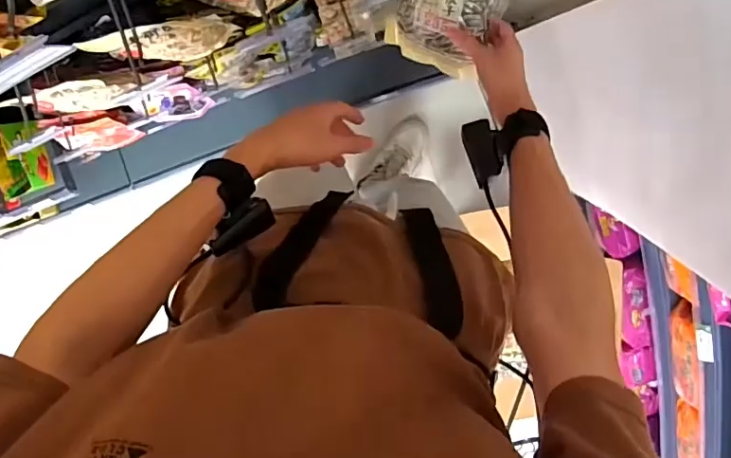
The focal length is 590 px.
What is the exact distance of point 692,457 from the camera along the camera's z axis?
103.2 centimetres

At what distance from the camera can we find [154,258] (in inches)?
16.95

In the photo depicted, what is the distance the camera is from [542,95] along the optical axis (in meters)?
0.80

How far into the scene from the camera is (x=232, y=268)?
0.54m

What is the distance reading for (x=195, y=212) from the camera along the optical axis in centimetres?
46.2

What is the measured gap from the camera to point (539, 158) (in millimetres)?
544

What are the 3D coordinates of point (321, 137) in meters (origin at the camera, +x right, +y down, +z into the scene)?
(-0.042, -0.089, 0.567)

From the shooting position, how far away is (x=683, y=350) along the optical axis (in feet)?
3.33

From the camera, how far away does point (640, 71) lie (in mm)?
475

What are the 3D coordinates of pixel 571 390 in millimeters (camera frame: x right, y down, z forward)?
(134, 101, 348)

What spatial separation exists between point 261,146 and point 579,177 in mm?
489

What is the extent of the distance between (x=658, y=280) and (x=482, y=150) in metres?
0.70

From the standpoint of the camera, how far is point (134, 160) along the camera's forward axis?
1.32m

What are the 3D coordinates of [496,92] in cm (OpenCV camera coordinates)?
(14.6, -14.6, 62.0)
